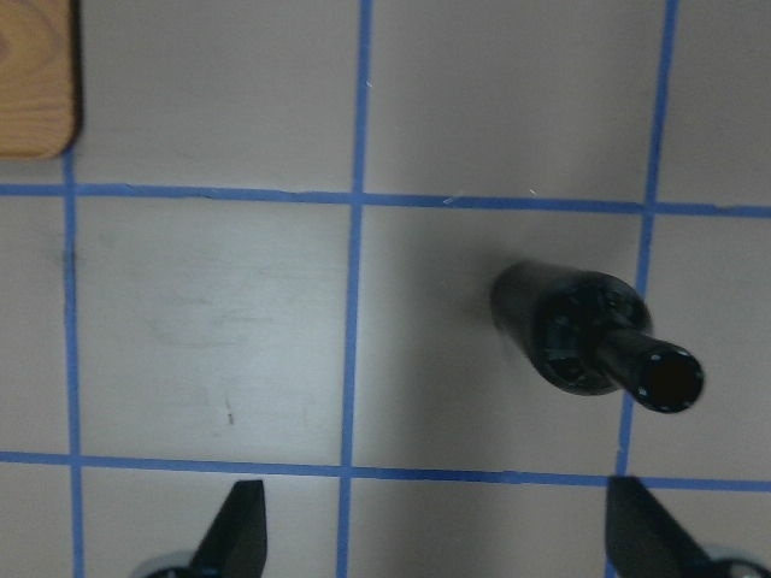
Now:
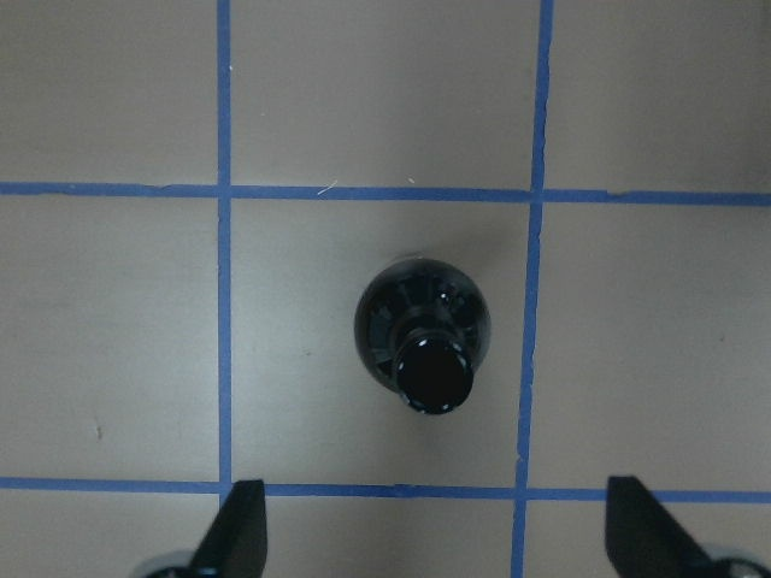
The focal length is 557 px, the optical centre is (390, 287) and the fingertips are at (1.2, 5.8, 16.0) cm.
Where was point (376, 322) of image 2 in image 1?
[552, 327]
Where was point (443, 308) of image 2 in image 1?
[620, 315]
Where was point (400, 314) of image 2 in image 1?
[580, 321]
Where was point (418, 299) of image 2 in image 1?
[592, 307]
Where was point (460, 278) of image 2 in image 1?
[621, 285]
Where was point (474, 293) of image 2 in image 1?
[637, 298]
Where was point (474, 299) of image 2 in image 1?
[639, 304]
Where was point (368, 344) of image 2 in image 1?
[541, 345]
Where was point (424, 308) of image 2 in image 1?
[604, 316]
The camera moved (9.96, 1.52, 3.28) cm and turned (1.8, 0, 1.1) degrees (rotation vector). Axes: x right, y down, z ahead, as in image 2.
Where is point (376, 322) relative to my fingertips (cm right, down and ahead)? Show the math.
In image 1: (552, 327)
Lens distortion: small
Without the rotation = (552, 327) rotated by (-1.8, 0, -1.1) degrees = (553, 342)
Disparity in x = 553 - 376 = 177 px
Pixels from centre = 553 - 390 = 163 px
Depth = (focal length · move right - pixels from centre · move ahead) / disparity = (557 · 9.96 - 163 · 3.28) / 177 = (5547.72 - 534.64) / 177 = 5013.08 / 177 = 28.3 cm
Right of the camera = (x - centre x) · depth / focal length = (376 - 390) · 28.3 / 557 = -0.7 cm
Down from the camera = (y - centre y) · depth / focal length = (322 - 287) · 28.3 / 557 = 1.8 cm
From the fingertips = (right, down, depth) - fingertips = (-0.7, 1.8, 28.3) - (1.2, 5.8, 16.0) = (-1.9, -4.0, 12.3) cm
Between the fingers? no
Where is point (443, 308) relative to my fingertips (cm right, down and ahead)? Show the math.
In image 1: (620, 315)
Lens distortion: small
Without the rotation = (620, 315) rotated by (-1.8, 0, -1.1) degrees = (621, 328)
Disparity in x = 621 - 443 = 178 px
Pixels from centre = 621 - 390 = 231 px
Depth = (focal length · move right - pixels from centre · move ahead) / disparity = (557 · 9.96 - 231 · 3.28) / 178 = (5547.72 - 757.68) / 178 = 4790.04 / 178 = 26.9 cm
Right of the camera = (x - centre x) · depth / focal length = (443 - 390) · 26.9 / 557 = 2.6 cm
Down from the camera = (y - centre y) · depth / focal length = (308 - 287) · 26.9 / 557 = 1.0 cm
From the fingertips = (right, down, depth) - fingertips = (2.6, 1.0, 26.9) - (1.2, 5.8, 16.0) = (1.4, -4.8, 10.9) cm
Between the fingers? no
